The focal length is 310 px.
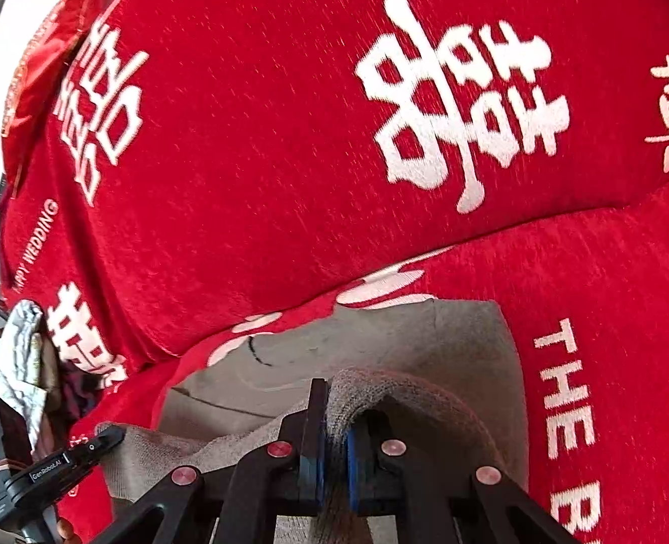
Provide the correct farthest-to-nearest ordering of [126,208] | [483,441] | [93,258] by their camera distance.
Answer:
[93,258]
[126,208]
[483,441]

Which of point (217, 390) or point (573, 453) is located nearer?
point (573, 453)

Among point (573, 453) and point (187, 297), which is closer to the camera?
point (573, 453)

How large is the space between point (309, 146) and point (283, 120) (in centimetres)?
3.4

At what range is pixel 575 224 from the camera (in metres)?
0.249

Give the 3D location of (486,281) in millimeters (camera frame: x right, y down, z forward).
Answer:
(139, 5, 261)

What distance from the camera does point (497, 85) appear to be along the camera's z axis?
19.6 cm

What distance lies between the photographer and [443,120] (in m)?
0.220

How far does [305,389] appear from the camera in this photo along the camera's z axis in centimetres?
27.0

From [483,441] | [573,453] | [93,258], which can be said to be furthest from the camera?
[93,258]

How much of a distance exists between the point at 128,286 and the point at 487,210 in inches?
18.99

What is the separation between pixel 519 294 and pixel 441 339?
8.2 cm

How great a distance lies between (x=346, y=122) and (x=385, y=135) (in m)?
0.033

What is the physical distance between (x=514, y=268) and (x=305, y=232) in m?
0.202

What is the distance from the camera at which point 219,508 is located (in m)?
0.060

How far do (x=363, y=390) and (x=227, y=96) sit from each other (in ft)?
0.907

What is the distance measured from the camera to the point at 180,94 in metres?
0.250

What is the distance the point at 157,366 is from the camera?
1.795ft

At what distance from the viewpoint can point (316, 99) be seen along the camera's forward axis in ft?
0.770

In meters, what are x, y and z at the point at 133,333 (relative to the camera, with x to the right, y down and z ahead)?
(-0.383, 0.106, 0.492)

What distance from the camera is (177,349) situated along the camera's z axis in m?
0.507

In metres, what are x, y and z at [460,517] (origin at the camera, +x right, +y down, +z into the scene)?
(0.034, 0.064, 0.058)

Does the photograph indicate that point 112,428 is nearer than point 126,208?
Yes
